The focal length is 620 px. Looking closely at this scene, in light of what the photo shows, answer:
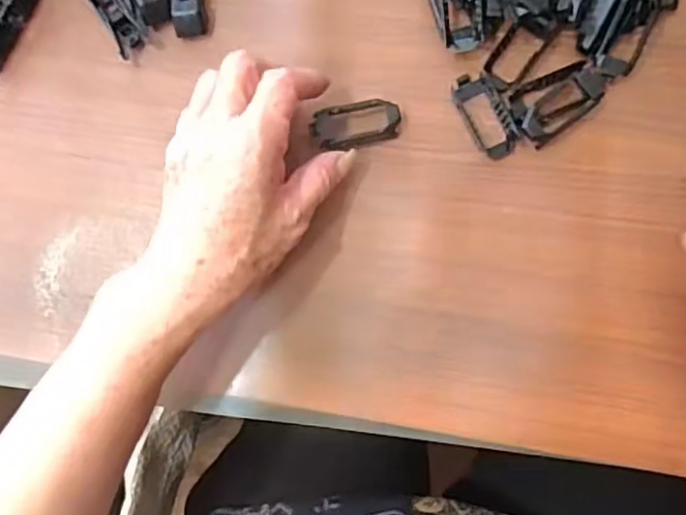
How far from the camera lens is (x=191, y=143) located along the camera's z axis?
30.2 centimetres

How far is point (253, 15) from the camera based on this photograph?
374mm

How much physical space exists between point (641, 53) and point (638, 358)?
170mm

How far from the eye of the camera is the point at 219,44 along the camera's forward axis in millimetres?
374

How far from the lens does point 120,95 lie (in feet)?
1.235

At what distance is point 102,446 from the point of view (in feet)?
0.894

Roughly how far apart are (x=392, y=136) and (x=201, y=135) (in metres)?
0.112

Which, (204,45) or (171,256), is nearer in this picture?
(171,256)

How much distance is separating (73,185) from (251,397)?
0.171m

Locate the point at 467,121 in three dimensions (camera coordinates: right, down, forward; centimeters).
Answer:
(7.1, -7.7, 35.0)

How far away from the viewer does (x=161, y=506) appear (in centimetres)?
45.0

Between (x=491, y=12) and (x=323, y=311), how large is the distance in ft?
0.626

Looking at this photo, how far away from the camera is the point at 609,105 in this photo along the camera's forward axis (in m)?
0.351

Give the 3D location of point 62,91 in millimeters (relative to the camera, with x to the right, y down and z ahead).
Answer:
(-173, -103, 381)

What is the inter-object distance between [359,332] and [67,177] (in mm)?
203

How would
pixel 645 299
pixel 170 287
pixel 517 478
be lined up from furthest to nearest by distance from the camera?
pixel 517 478, pixel 645 299, pixel 170 287

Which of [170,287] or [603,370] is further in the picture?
[603,370]

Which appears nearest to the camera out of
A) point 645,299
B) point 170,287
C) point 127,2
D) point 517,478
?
point 170,287

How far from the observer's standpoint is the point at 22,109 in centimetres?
38.4

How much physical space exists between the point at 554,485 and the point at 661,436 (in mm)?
166

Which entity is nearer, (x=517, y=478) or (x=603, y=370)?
(x=603, y=370)

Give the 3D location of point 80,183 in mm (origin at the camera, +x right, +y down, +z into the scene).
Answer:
(-160, -45, 377)

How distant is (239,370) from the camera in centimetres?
34.4
